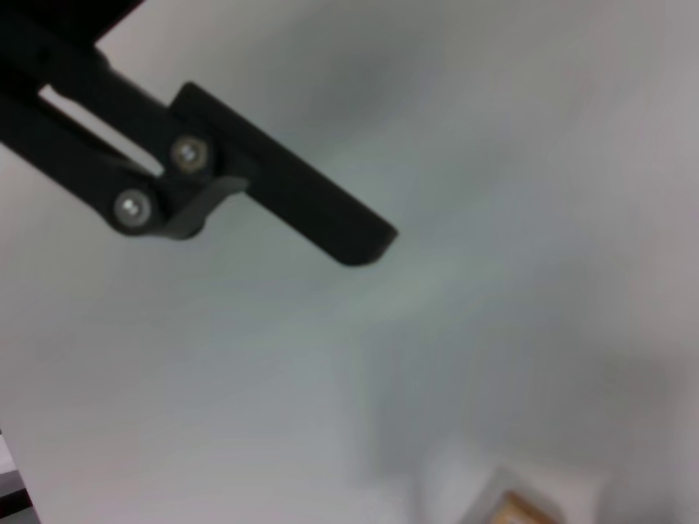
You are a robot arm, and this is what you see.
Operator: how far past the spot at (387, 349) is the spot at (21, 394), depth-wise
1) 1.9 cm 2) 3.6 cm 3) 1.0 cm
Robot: 2
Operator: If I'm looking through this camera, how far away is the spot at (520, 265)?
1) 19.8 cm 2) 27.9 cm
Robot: 1
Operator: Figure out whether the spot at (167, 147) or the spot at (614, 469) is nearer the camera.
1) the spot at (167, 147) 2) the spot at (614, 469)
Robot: 1
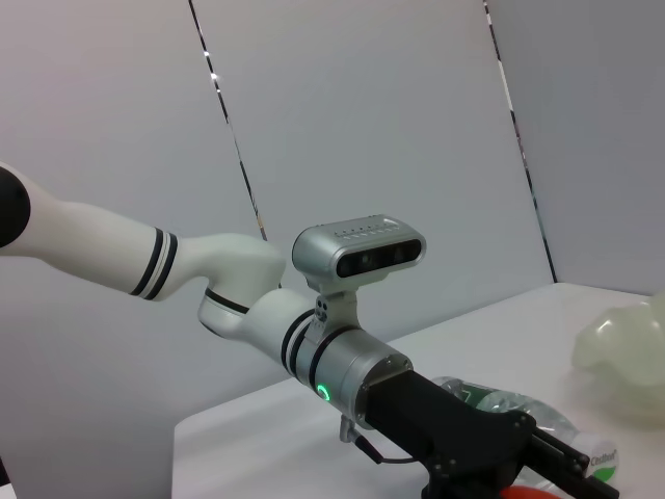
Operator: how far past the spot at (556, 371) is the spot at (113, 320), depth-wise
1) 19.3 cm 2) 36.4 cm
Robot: 1
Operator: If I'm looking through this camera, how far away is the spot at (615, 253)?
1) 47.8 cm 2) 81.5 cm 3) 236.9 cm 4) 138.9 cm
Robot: 2
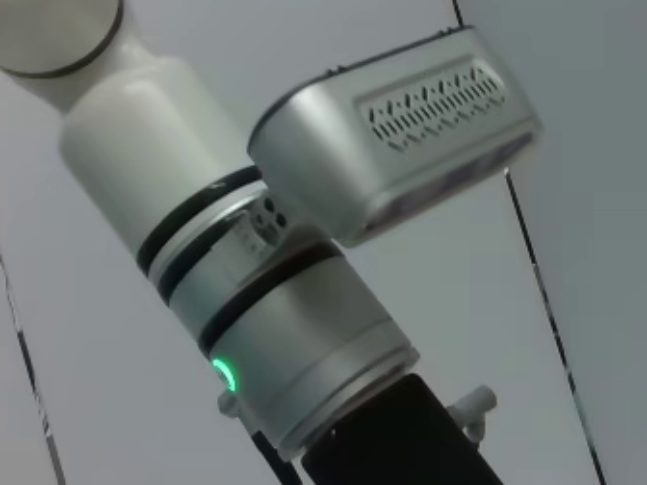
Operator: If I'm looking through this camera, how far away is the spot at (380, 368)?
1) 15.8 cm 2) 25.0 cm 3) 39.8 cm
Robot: 3
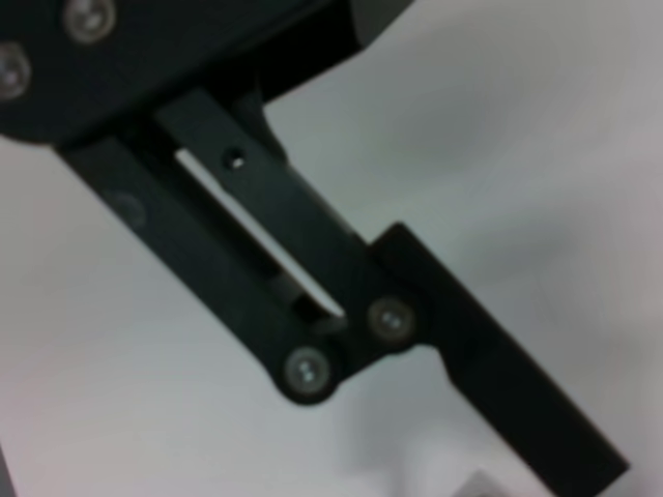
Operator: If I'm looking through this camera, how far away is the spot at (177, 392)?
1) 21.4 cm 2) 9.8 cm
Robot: 1
